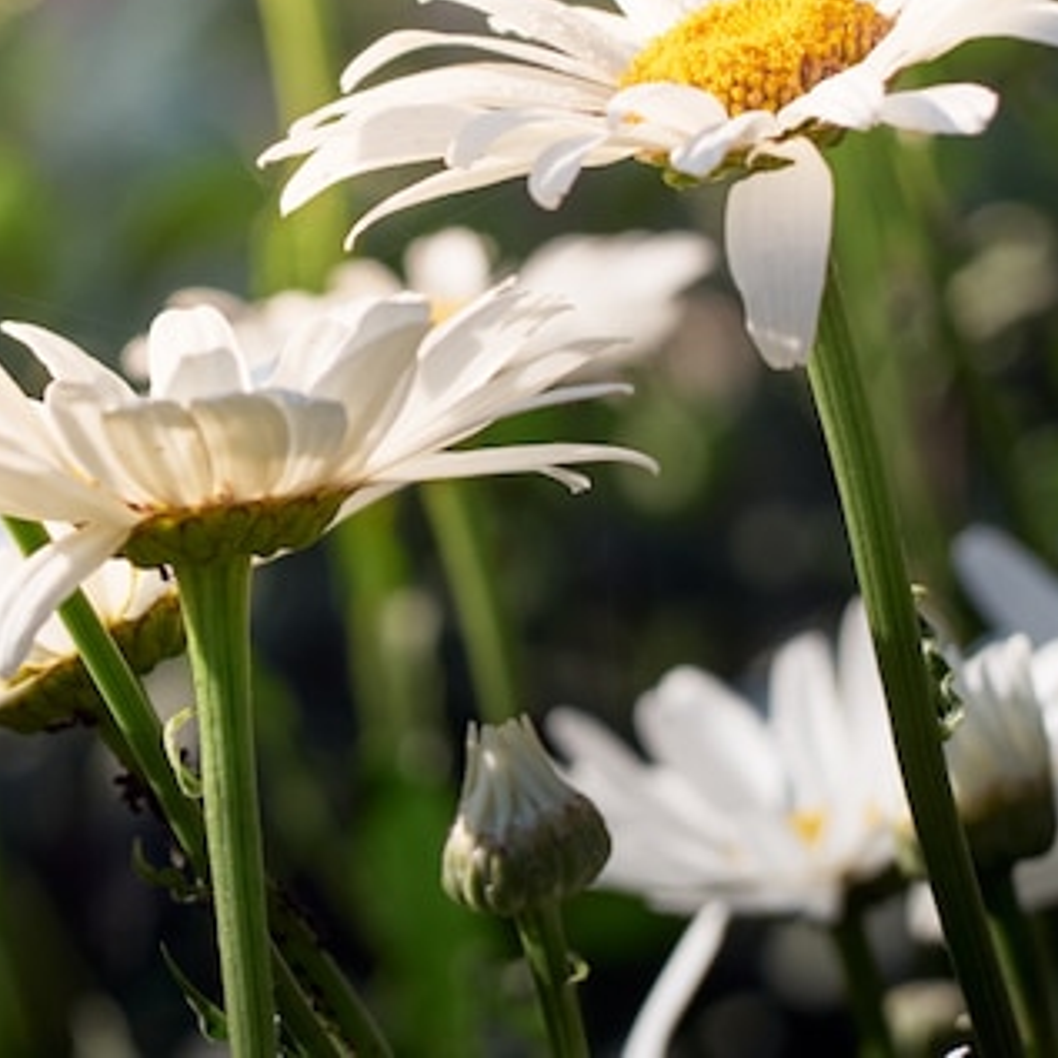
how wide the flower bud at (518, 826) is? My estimate is 1.2cm.
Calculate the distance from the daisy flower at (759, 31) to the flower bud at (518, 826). Around 6.1cm.
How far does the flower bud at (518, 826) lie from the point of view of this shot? It's about 33.9cm away.
